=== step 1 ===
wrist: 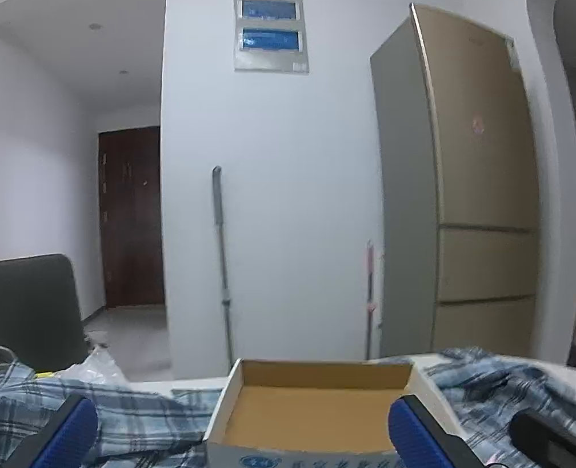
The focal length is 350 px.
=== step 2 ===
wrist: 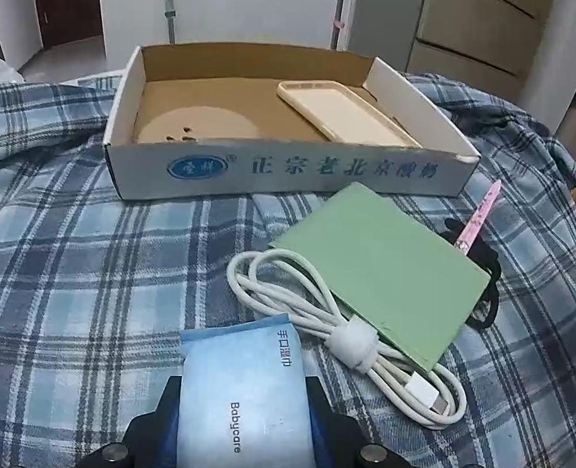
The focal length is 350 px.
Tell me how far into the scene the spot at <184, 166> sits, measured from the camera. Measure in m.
roughly 0.18 metres
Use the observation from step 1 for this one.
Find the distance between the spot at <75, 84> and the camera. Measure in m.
roughly 2.83 metres
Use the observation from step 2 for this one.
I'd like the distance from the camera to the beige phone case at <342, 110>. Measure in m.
roughly 0.30 metres
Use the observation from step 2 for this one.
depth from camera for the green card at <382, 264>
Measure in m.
roughly 0.16 metres
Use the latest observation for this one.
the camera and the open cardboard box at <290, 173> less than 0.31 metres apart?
yes
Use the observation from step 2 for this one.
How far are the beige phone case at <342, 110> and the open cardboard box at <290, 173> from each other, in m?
roughly 0.14 metres
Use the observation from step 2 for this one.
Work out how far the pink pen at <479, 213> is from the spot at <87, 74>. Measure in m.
roughly 2.84 metres
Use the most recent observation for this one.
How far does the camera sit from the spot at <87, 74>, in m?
roughly 2.18 metres
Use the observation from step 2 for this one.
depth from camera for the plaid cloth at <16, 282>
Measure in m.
roughly 0.14 metres
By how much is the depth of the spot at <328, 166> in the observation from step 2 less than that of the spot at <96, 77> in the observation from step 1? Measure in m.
2.61 metres
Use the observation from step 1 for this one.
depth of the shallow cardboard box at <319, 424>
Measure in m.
roughly 0.35 metres
